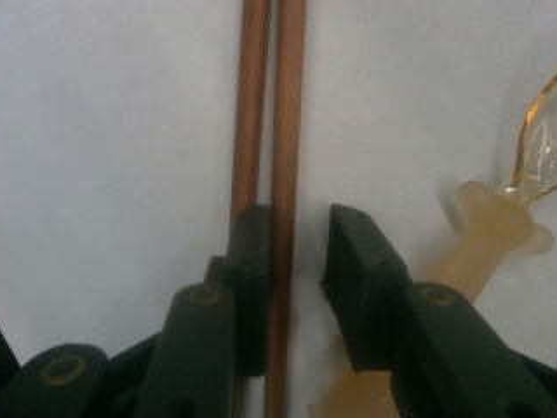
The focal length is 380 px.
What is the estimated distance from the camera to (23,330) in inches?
4.47

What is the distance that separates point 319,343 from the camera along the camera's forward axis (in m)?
0.113

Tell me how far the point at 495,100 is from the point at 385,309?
0.077 m

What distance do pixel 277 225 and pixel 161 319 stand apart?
4.6 cm

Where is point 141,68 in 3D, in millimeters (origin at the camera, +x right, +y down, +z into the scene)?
(-41, -42, 111)

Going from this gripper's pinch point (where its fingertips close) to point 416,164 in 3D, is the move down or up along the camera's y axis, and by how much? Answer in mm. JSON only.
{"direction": "up", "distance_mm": 20}

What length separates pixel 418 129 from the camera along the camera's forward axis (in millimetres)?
111

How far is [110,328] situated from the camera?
11.4 centimetres

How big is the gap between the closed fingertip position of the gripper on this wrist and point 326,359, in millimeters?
40

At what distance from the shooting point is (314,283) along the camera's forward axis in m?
0.113

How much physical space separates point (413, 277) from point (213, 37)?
0.303 ft

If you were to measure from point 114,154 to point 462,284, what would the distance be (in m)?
0.105

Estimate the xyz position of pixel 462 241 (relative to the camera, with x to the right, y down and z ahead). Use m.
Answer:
(0.050, 0.009, 0.106)

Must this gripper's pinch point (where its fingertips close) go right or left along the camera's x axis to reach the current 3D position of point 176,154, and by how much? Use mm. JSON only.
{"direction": "left", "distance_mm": 35}

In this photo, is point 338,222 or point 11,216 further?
point 11,216

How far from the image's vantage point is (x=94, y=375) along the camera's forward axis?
54mm

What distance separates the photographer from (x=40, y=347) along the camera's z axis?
11.4cm

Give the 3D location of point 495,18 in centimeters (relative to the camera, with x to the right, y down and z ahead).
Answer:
(6.2, -5.5, 11.0)

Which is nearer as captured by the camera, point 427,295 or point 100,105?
point 427,295

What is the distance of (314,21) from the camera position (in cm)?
11.1

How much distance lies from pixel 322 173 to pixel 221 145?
0.031 meters

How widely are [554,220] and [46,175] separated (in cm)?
15.1

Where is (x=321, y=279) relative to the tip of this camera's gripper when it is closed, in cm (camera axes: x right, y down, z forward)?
(0.8, 1.4, 0.0)

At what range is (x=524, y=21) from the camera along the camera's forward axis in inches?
4.34

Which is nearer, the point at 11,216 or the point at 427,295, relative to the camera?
the point at 427,295
